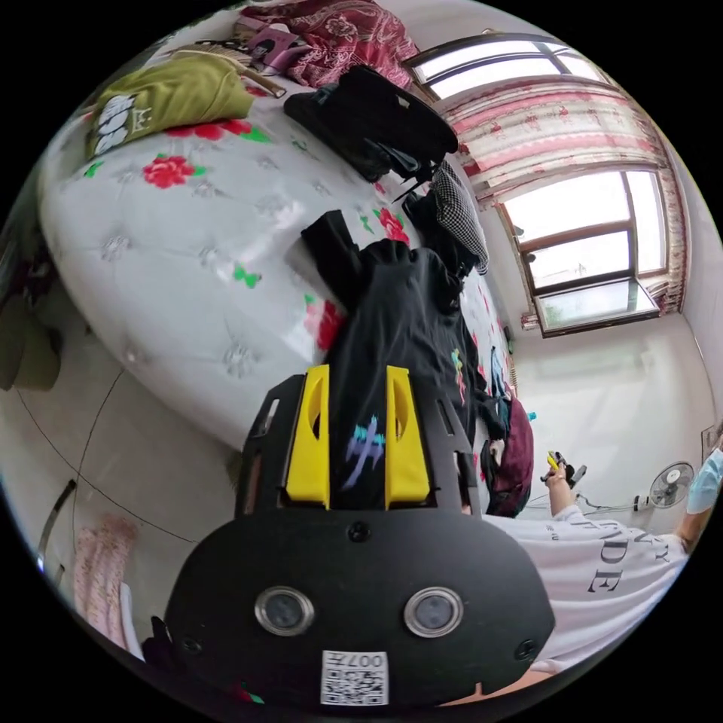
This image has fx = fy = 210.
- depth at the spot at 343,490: 10.2 in.
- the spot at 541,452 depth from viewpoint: 55.2 in.
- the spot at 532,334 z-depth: 78.2 in.
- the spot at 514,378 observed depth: 73.3 in.
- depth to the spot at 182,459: 5.3 in.
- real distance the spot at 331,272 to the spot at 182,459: 11.6 in.
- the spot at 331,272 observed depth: 11.5 in.
